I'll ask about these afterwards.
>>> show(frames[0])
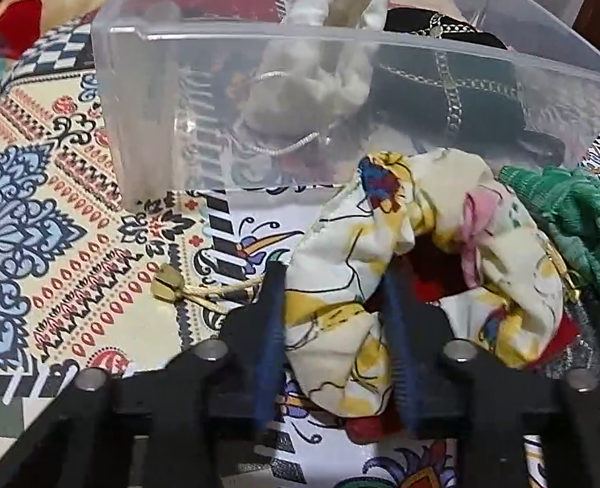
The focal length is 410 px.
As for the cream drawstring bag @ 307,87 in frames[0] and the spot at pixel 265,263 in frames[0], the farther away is the spot at pixel 265,263 in frames[0].
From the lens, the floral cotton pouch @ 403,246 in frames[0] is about 11.6 centimetres away.
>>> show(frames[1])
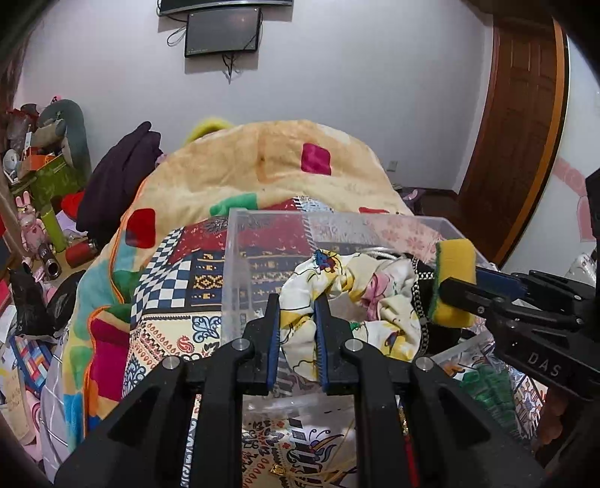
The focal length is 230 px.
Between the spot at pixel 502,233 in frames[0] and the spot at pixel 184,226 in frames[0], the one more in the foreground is the spot at pixel 502,233 in frames[0].
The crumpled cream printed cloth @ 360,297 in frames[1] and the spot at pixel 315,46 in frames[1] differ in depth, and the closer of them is the crumpled cream printed cloth @ 360,297 in frames[1].
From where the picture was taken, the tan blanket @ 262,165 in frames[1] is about 53.8 centimetres away.
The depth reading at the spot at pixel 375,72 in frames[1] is 112.3 centimetres.
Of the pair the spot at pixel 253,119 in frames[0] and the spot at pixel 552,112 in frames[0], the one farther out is the spot at pixel 552,112 in frames[0].
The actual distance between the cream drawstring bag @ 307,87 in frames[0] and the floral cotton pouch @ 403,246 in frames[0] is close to 5.9 centimetres.
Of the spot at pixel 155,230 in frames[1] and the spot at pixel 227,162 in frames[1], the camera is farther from the spot at pixel 227,162 in frames[1].
